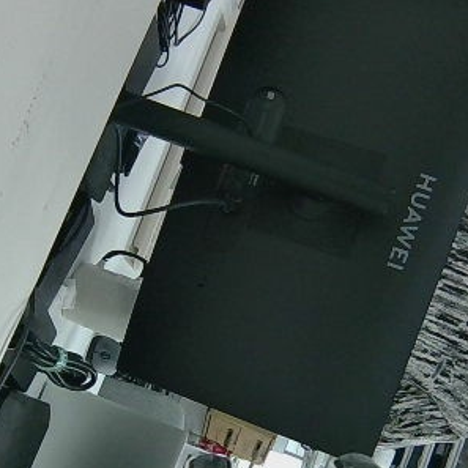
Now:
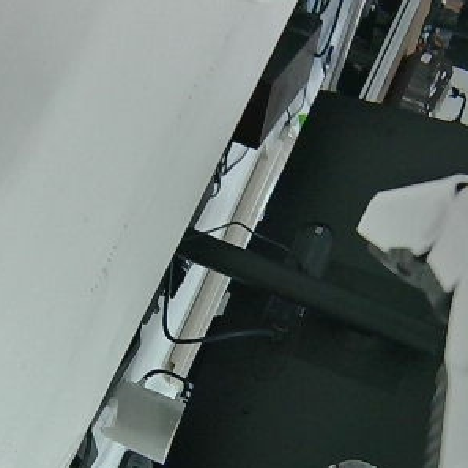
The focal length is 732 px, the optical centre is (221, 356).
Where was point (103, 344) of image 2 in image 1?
[36, 205]
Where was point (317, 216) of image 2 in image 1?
[268, 80]
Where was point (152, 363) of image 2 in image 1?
[111, 245]
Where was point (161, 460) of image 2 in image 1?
[121, 338]
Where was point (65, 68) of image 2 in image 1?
out of view
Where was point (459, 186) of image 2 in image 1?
moved
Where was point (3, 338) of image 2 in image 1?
out of view
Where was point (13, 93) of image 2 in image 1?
out of view
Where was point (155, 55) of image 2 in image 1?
out of view
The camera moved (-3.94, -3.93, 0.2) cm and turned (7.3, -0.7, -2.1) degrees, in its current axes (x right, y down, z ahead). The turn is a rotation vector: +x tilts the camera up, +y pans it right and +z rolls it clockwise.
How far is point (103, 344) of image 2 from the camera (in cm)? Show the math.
Same point in image 1: (36, 205)
Lens distortion: small
Without the rotation = (36, 205) rotated by (-7.3, 0.7, 2.1) degrees = (53, 294)
Parallax in x = 53 - 103 = -50 px
Pixels from centre = 53 - 221 = -168 px
Depth = (focal length * move right - pixels from centre * move ahead) / parallax = (732 * (-3.94) - (-168) * 0.2) / (-50) = (-2884.08 - (-33.6)) / (-50) = -2850.48 / (-50) = 57.0 cm
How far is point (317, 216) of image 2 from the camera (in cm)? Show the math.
Same point in image 1: (268, 80)
Lens distortion: small
Without the rotation = (268, 80) rotated by (-7.3, 0.7, 2.1) degrees = (283, 184)
Parallax in x = 283 - 317 = -34 px
Pixels from centre = 283 - 221 = 62 px
Depth = (focal length * move right - pixels from centre * move ahead) / parallax = (732 * (-3.94) - 62 * 0.2) / (-34) = (-2884.08 - 12.4) / (-34) = -2896.48 / (-34) = 85.2 cm
